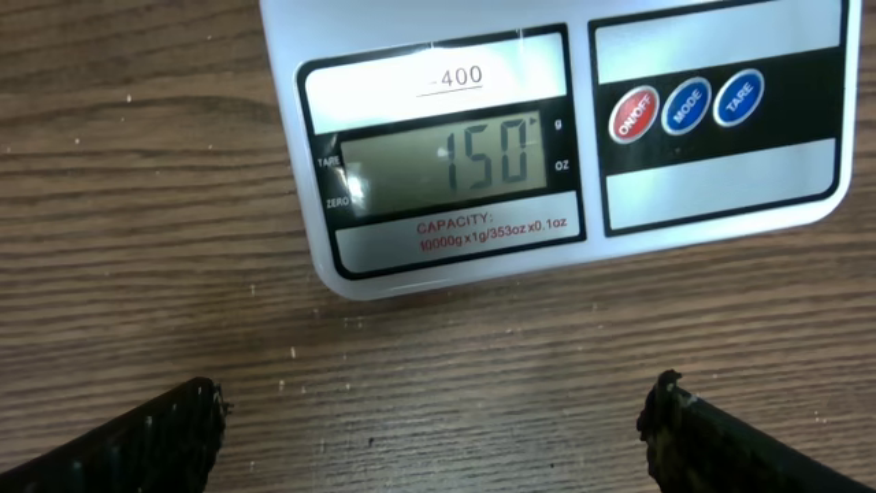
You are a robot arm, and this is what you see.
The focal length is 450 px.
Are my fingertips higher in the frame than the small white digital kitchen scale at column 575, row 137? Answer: no
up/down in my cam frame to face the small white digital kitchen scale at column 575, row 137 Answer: up
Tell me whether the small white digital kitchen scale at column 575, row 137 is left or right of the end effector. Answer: right
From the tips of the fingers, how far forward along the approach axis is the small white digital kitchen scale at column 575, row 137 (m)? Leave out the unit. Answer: 0.046
